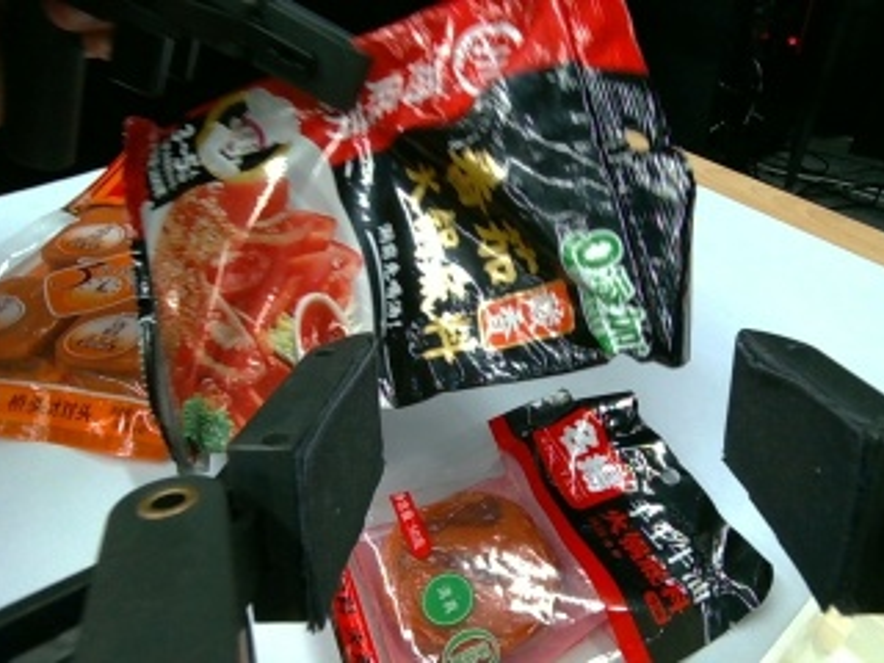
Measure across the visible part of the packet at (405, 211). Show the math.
Actual span ≈ 19.6 cm
Edge pixels: (147, 261), (684, 159)
Span in the image = sqrt((684 - 147)^2 + (261 - 159)^2) = 547 px
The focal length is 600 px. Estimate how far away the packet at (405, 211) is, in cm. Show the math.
Depth = focal length * actual span / span in the image = 600 * 19.6 / 547 = 21.5 cm
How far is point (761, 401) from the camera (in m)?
0.089
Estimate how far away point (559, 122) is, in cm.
20.1
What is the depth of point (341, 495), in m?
0.082
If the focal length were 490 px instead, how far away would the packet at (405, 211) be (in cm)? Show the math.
Depth = focal length * actual span / span in the image = 490 * 19.6 / 547 = 17.6 cm
